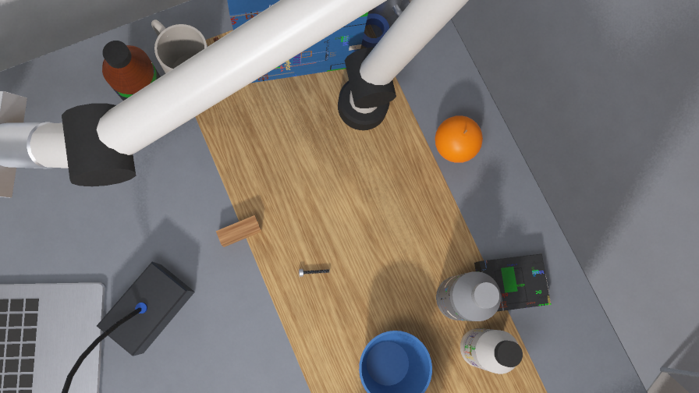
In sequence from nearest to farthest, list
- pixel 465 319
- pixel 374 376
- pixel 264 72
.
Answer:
pixel 264 72 < pixel 465 319 < pixel 374 376

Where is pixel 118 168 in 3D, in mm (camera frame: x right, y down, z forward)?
(-199, -25, 511)

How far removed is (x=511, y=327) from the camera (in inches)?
32.37

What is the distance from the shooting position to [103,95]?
0.84m

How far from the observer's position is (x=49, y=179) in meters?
0.81

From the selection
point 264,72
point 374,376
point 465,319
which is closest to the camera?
point 264,72

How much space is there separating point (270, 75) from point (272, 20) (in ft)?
1.29

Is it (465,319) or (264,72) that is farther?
(465,319)

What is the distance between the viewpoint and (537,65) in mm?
1873

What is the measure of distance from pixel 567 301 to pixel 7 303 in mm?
754

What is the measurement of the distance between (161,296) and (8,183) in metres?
0.23

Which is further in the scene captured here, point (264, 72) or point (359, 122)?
point (359, 122)

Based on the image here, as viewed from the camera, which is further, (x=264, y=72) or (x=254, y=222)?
(x=254, y=222)

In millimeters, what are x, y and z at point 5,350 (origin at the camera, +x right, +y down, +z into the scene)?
(-439, 197, 757)

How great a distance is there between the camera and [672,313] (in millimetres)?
1752

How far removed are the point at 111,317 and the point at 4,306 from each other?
6.14 inches

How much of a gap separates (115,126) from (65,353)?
403 mm

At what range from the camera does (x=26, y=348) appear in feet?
2.49

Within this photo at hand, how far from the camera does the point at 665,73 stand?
1.90 metres

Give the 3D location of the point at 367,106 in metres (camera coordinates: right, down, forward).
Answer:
(0.023, -0.117, 0.772)

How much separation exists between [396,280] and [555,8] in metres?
1.44

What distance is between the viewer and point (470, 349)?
0.76 m

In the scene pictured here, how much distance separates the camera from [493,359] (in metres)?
0.71
